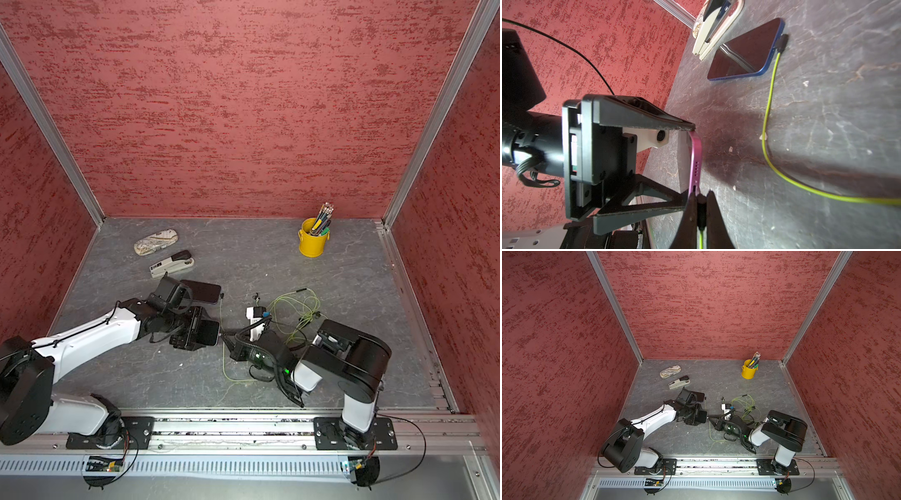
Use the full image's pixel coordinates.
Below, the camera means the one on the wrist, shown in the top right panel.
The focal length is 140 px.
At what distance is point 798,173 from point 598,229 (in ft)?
0.57

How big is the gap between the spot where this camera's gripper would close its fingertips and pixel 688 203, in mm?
16

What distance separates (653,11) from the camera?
0.63m

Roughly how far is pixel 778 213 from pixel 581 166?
165mm

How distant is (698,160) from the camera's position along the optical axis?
10.2 centimetres

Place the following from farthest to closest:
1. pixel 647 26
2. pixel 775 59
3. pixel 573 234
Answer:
pixel 647 26 > pixel 573 234 > pixel 775 59

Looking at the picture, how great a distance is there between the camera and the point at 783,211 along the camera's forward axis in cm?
11.3

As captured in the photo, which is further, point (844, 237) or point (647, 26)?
point (647, 26)

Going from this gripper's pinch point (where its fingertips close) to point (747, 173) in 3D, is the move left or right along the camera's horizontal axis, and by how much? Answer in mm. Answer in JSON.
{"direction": "right", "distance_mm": 52}

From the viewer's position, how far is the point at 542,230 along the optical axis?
0.801ft

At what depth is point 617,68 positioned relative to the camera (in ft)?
1.86

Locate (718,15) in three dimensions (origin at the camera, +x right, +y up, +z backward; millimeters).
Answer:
(42, 214, -302)

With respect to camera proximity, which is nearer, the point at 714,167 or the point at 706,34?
the point at 714,167

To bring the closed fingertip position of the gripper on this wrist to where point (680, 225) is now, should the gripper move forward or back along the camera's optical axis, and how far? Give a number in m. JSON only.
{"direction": "back", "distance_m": 0.028}

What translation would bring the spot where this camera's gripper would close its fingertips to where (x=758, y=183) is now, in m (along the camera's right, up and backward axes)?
(0.058, -0.007, -0.043)

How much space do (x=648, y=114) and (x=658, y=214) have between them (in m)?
0.09

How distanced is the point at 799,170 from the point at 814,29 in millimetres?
130

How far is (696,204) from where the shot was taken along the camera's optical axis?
8.1 cm

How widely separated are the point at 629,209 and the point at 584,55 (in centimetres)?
60.9

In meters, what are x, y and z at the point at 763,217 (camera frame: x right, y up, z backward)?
(0.057, -0.079, -0.123)

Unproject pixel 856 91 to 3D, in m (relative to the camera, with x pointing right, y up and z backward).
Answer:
(0.111, 0.020, -0.098)

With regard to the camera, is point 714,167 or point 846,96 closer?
point 846,96

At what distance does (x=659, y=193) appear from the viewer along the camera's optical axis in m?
0.16

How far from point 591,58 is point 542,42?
134 mm

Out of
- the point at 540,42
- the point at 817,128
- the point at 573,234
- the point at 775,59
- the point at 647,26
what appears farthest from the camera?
the point at 647,26

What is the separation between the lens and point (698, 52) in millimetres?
379

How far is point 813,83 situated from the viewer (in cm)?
12.3
